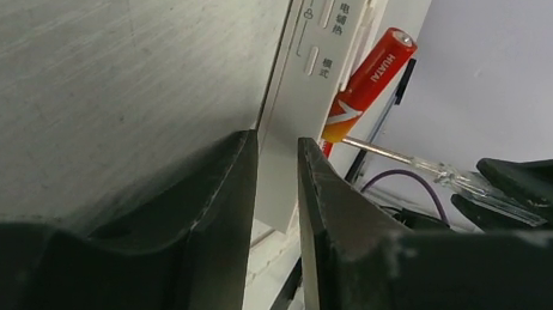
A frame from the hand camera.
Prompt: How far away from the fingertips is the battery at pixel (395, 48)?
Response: 0.048 meters.

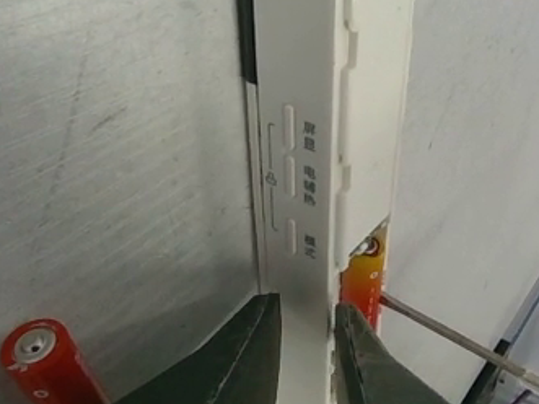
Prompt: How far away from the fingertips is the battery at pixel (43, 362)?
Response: 0.065 meters.

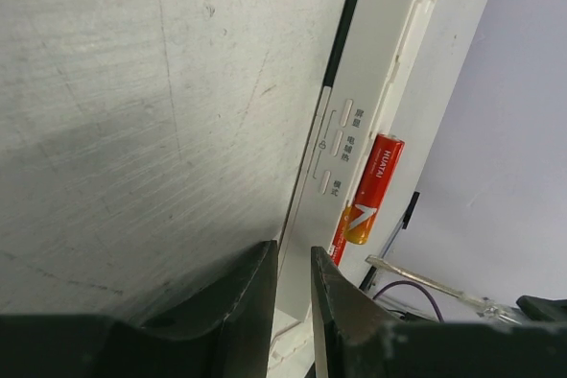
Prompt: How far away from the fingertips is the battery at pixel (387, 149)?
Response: 0.054 meters.

